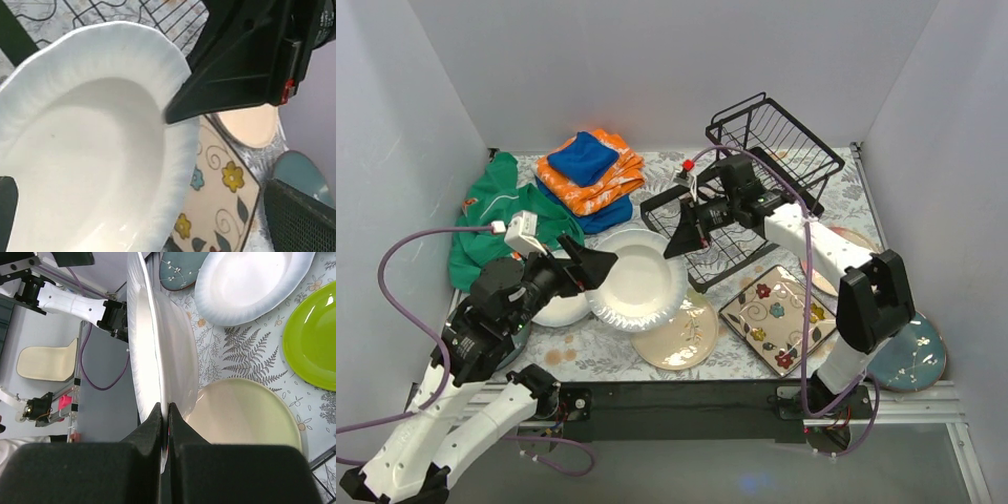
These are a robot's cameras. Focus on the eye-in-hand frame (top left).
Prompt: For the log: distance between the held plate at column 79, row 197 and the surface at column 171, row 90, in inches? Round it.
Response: 4

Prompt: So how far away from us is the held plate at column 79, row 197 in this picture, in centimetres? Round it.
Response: 28

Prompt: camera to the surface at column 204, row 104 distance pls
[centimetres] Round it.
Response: 30

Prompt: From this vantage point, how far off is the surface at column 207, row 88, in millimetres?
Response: 291

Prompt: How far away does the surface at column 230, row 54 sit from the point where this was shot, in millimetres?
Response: 286

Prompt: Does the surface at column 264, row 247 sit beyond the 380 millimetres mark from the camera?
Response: Yes

